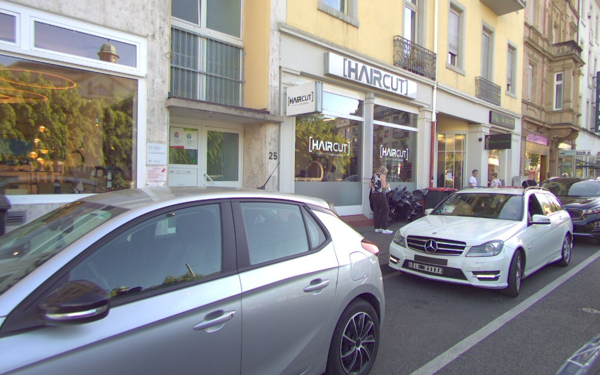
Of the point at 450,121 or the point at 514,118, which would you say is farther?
the point at 514,118

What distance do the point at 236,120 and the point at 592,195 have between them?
919cm

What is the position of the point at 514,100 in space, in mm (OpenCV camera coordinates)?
(10115, -3994, 17513)

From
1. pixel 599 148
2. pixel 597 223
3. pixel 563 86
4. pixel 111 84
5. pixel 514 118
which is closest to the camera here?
pixel 111 84

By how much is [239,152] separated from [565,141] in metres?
24.3

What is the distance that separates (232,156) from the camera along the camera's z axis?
28.4ft

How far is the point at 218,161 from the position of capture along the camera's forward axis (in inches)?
364

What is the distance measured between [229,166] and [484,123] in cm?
1158

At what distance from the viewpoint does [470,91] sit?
14185mm

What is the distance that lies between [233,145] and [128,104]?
2.52m

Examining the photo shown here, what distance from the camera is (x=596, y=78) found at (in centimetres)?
3007

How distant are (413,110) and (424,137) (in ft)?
3.12

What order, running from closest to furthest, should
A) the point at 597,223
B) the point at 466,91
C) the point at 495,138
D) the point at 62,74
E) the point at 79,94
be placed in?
the point at 62,74, the point at 597,223, the point at 79,94, the point at 466,91, the point at 495,138

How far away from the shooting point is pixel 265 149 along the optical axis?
7727mm

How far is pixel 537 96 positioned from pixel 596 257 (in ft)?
51.3

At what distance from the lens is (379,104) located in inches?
420

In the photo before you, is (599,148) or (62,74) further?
(599,148)

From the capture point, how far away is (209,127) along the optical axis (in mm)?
7691

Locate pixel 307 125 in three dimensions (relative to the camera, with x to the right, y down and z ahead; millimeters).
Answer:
(314, -2560, 15589)

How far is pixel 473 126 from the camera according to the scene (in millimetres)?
15653

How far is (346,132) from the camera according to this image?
1046 cm

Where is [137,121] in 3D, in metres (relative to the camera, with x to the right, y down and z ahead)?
(-2.63, -1.03, 5.77)

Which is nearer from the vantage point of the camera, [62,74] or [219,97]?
[62,74]
